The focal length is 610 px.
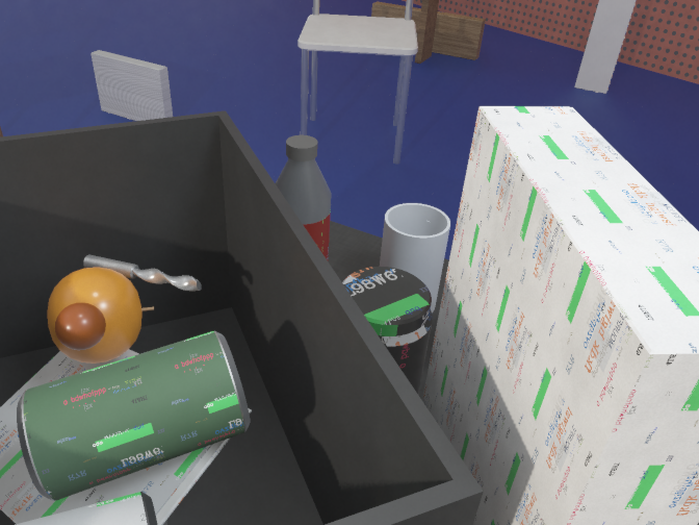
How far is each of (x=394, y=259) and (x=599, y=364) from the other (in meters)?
0.404

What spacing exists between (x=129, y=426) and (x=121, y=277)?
0.163 m

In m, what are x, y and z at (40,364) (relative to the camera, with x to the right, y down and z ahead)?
(-0.295, 0.097, 0.562)

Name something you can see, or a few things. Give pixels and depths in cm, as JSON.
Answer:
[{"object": "mug", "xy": [416, 248], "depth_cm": 59.8}, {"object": "can", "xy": [130, 415], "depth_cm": 33.0}, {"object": "ball", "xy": [80, 326], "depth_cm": 39.9}]

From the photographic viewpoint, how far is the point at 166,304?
0.610 metres

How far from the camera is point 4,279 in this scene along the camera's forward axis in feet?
1.714

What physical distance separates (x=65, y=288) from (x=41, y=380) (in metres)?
0.099

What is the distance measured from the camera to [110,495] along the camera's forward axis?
1.238ft

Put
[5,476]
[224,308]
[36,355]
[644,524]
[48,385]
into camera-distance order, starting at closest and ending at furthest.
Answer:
[644,524] → [48,385] → [5,476] → [36,355] → [224,308]

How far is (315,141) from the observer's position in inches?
22.68

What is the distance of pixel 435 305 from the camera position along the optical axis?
26.44 inches

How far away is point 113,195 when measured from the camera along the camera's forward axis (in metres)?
0.521

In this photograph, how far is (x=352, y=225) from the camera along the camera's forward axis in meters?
2.068

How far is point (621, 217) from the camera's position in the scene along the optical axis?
0.250 metres

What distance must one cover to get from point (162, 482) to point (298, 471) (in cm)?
14.1

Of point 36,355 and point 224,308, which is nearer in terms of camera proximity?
point 36,355

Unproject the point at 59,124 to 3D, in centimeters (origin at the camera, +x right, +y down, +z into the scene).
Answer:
(-127.4, -60.7, 260.0)

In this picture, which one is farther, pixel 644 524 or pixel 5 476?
pixel 5 476
